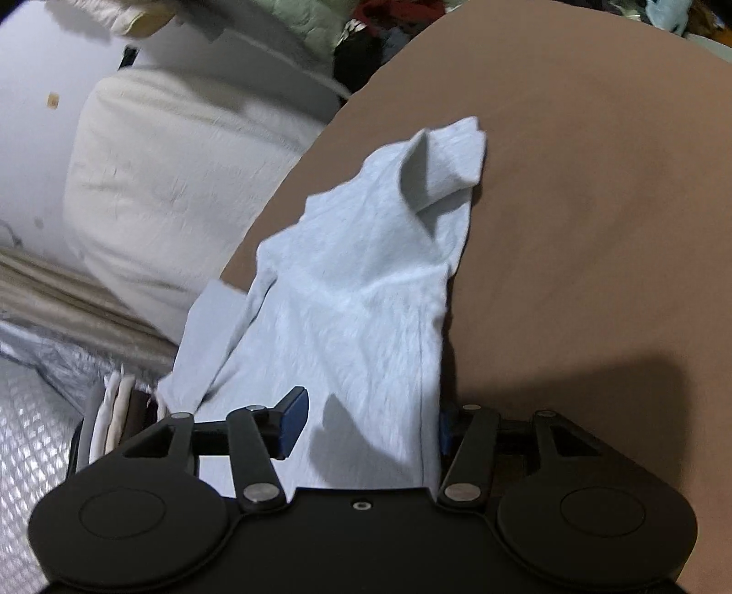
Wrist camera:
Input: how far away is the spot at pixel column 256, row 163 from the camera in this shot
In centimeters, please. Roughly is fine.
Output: ~72 centimeters
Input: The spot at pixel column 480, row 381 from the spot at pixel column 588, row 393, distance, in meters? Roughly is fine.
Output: ~0.04 meters
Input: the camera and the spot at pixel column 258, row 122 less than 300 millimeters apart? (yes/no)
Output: no
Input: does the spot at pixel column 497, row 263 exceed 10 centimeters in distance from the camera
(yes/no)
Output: yes
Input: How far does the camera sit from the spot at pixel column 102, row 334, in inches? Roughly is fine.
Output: ~49 inches
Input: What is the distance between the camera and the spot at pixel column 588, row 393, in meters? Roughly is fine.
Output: ~0.09 meters
